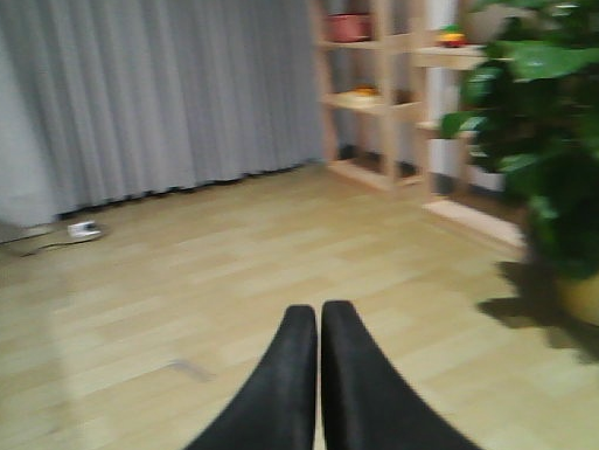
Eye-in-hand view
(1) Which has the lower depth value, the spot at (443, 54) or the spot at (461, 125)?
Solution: the spot at (461, 125)
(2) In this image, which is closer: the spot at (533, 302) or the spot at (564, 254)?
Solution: the spot at (564, 254)
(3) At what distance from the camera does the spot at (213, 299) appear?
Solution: 204 centimeters
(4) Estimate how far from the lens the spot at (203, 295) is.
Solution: 208 centimeters
